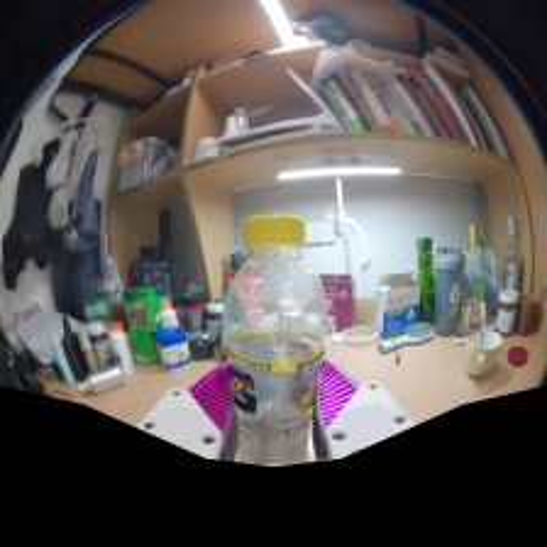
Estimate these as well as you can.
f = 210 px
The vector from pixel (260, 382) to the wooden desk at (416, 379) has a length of 34.8 cm.
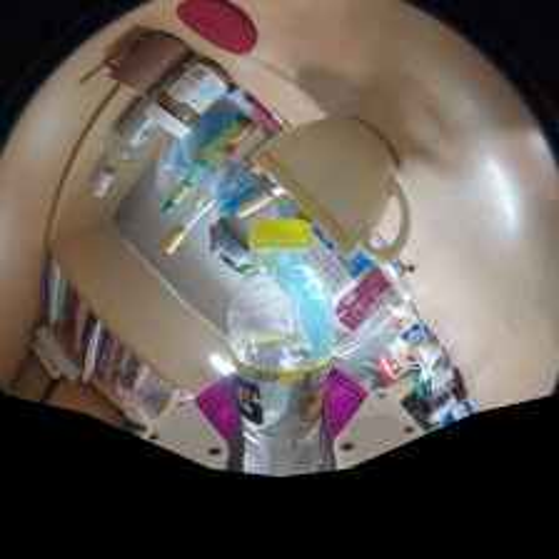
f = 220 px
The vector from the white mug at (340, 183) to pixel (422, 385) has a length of 57.2 cm.
